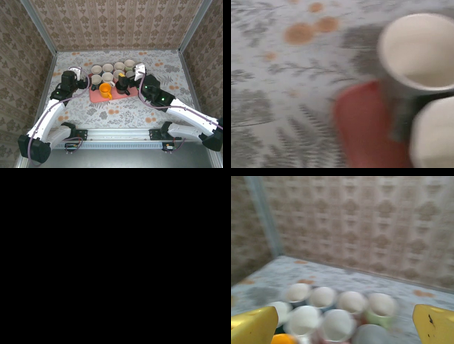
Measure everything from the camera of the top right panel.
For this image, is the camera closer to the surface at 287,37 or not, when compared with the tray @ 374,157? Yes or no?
No
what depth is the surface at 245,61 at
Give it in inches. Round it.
About 15 in
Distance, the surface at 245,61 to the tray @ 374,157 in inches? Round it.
About 8 in
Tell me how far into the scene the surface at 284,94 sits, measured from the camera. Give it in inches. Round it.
About 13 in
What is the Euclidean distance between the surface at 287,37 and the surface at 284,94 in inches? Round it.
About 4 in
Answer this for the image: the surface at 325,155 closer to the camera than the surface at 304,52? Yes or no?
Yes
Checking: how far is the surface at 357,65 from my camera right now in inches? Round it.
About 14 in
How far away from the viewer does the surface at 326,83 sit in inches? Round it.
About 14 in
